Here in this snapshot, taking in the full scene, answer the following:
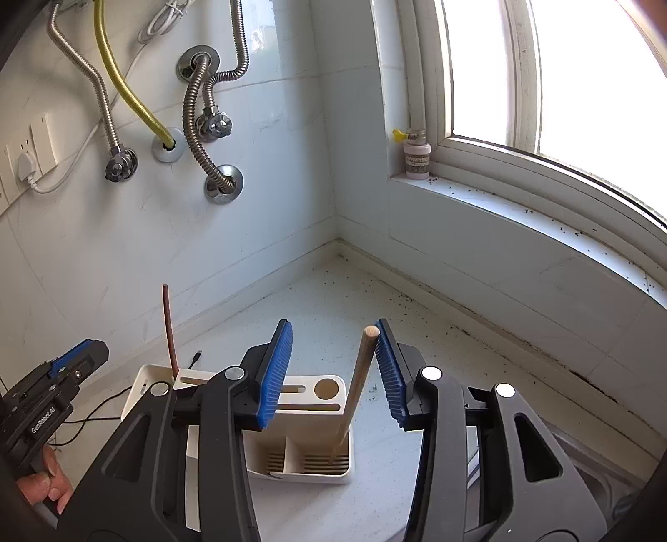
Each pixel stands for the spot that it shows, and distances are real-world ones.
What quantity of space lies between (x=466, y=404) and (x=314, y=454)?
25.0cm

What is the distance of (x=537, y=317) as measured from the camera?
26.8cm

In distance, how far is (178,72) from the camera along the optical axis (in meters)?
0.238

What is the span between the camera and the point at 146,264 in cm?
33.6

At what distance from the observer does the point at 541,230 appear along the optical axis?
0.752 ft

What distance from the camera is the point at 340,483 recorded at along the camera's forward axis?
0.186m

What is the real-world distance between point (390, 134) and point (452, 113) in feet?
0.374

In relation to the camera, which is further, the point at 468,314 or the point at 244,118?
the point at 468,314

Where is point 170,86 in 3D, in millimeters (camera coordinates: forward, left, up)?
(243, 228, 251)

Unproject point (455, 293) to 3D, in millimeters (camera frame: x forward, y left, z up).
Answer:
(386, -204, -49)

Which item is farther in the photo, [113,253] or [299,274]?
[299,274]

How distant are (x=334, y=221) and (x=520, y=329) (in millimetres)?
430

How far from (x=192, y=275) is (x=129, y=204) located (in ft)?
0.553

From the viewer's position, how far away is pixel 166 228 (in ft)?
1.110

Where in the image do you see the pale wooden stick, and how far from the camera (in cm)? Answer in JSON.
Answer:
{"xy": [354, 396], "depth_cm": 13.5}

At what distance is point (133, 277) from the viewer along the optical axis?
0.327 m

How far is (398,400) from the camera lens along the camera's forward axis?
7.2 cm

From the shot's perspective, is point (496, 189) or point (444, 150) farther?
point (444, 150)
